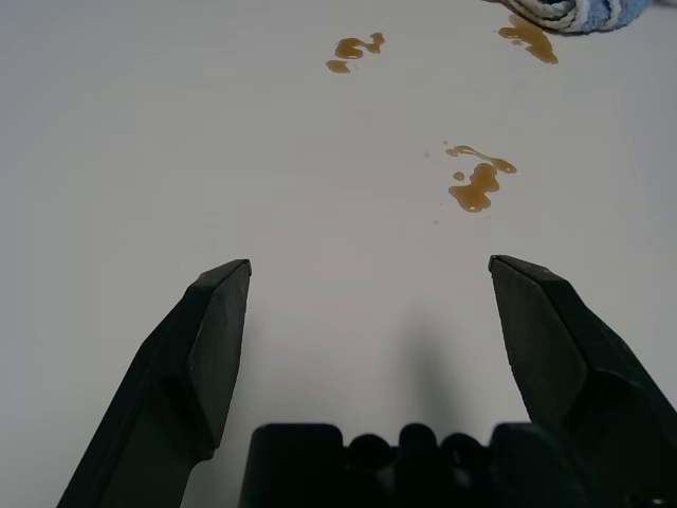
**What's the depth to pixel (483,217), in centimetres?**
20.5 cm

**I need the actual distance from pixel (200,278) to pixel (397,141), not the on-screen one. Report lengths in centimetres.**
17.1 cm

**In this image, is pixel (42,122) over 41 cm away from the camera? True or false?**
false

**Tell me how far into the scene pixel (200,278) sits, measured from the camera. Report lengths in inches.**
3.9 in

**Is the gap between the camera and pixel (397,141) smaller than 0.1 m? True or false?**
false

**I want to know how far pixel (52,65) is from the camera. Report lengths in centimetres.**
27.3 cm

